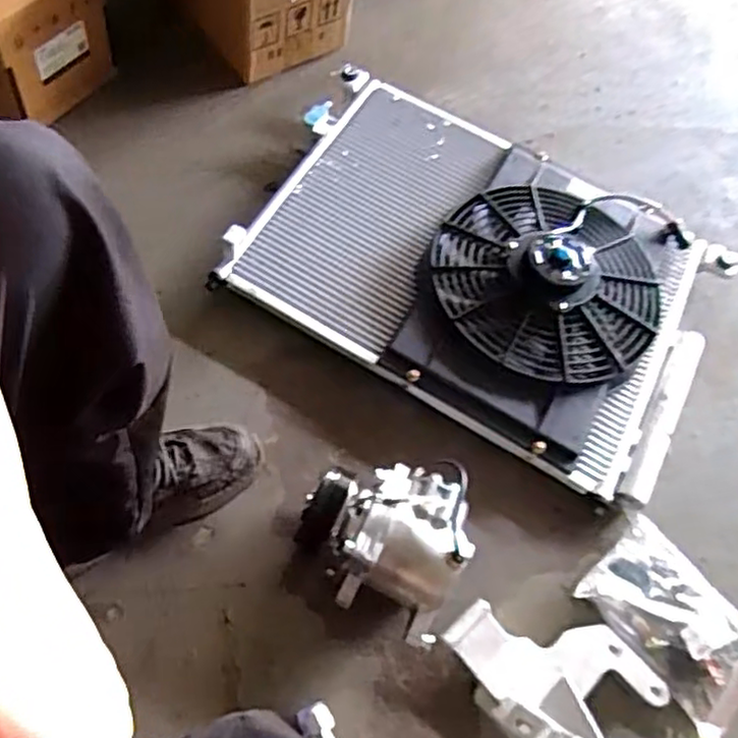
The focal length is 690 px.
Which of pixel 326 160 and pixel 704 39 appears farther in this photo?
pixel 704 39

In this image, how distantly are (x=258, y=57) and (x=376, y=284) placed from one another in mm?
435

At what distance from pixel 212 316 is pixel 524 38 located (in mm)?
726

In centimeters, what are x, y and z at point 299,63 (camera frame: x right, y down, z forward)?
(-11.2, -48.4, 106.5)

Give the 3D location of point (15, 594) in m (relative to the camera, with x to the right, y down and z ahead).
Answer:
(-0.108, 0.069, 0.201)

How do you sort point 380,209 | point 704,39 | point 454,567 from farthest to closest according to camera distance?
point 704,39
point 380,209
point 454,567

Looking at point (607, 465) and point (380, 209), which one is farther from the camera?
point (380, 209)

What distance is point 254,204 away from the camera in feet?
3.13

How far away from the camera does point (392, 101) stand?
1020 millimetres

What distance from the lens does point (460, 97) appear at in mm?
1109

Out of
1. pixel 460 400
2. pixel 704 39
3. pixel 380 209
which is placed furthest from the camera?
pixel 704 39

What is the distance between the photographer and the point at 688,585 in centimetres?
79.0

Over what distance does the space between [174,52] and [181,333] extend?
45.0 centimetres

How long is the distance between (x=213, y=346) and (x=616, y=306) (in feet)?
1.61

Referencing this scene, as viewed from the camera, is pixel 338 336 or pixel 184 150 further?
pixel 184 150

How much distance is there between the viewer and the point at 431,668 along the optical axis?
73.7 cm

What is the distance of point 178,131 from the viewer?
0.98 metres

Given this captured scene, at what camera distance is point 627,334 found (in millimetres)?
866

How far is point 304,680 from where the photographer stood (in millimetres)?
706

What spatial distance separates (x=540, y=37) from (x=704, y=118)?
28.4cm

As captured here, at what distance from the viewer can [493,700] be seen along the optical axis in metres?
0.71

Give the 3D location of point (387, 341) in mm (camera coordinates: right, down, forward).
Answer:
(17, -34, 843)

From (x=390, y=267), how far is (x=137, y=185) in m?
0.38
